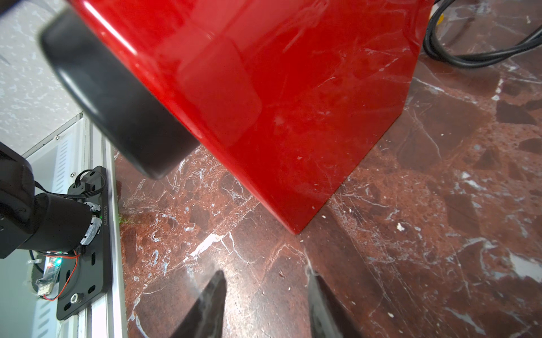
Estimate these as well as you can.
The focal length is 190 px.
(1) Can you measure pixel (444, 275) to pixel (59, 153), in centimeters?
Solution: Straight line: 64.0cm.
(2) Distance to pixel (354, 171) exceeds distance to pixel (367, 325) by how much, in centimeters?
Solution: 5.2cm behind.
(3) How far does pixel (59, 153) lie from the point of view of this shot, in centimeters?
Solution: I'd say 40.4cm.
